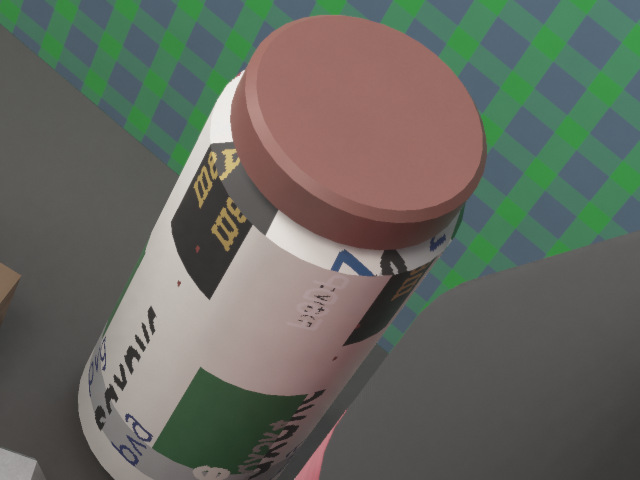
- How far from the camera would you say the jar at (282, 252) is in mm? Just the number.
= 401
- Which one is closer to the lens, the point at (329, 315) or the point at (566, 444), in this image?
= point at (566, 444)
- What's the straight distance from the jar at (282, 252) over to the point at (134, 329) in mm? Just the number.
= 73
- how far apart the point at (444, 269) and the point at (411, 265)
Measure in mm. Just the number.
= 598
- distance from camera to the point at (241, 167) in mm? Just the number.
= 404
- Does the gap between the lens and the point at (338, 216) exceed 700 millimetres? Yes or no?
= no
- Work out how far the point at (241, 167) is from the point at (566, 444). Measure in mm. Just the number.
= 137
